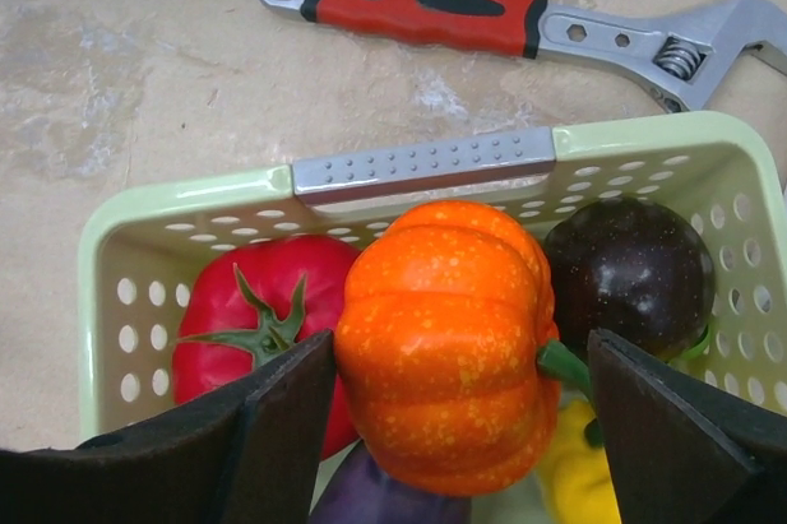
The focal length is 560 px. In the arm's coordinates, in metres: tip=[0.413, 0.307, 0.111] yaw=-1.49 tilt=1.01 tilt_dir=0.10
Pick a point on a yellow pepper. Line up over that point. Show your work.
Yellow pepper: pixel (573, 467)
Where the gripper would land: (462, 323)
Gap right in the picture ~ 0.036 m
Gap up in the picture ~ -0.047 m
Picture right, in the arm's axes = (cos(yaw), sin(yaw)) = (cos(-1.49), sin(-1.49)) = (0.081, -0.997)
Picture up, in the arm's axes = (-sin(yaw), cos(yaw)) = (0.997, 0.081)
Move = gap right * picture right + gap up * picture up = 0.036 * (0.081, -0.997) + (-0.047) * (0.997, 0.081) = (-0.044, -0.040) m
Target = tip + move = (0.413, 0.307) + (-0.044, -0.040) = (0.369, 0.267) m
Length of the move = sqrt((-0.044)**2 + (-0.040)**2) = 0.059 m
Lined up before the move (within 0.02 m)? 0.059 >= 0.02, so no
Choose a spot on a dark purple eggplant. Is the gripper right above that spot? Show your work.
Dark purple eggplant: pixel (626, 250)
Where the gripper would land: (462, 323)
Gap right in the picture ~ 0.054 m
Gap up in the picture ~ 0.025 m
Picture right, in the arm's axes = (cos(yaw), sin(yaw)) = (cos(-1.49), sin(-1.49)) = (0.081, -0.997)
Picture up, in the arm's axes = (-sin(yaw), cos(yaw)) = (0.997, 0.081)
Move = gap right * picture right + gap up * picture up = 0.054 * (0.081, -0.997) + 0.025 * (0.997, 0.081) = (0.029, -0.052) m
Target = tip + move = (0.413, 0.307) + (0.029, -0.052) = (0.442, 0.255) m
Length of the move = sqrt(0.029**2 + (-0.052)**2) = 0.060 m
Lined up (within 0.02 m)? 0.060 >= 0.02, so no
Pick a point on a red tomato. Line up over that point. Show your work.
Red tomato: pixel (246, 319)
Where the gripper would land: (462, 323)
Gap right in the picture ~ -0.071 m
Gap up in the picture ~ 0.002 m
Picture right, in the arm's axes = (cos(yaw), sin(yaw)) = (cos(-1.49), sin(-1.49)) = (0.081, -0.997)
Picture up, in the arm's axes = (-sin(yaw), cos(yaw)) = (0.997, 0.081)
Move = gap right * picture right + gap up * picture up = -0.071 * (0.081, -0.997) + 0.002 * (0.997, 0.081) = (-0.004, 0.071) m
Target = tip + move = (0.413, 0.307) + (-0.004, 0.071) = (0.409, 0.378) m
Length of the move = sqrt((-0.004)**2 + 0.071**2) = 0.071 m
Lined up before the move (within 0.02 m)? 0.071 >= 0.02, so no
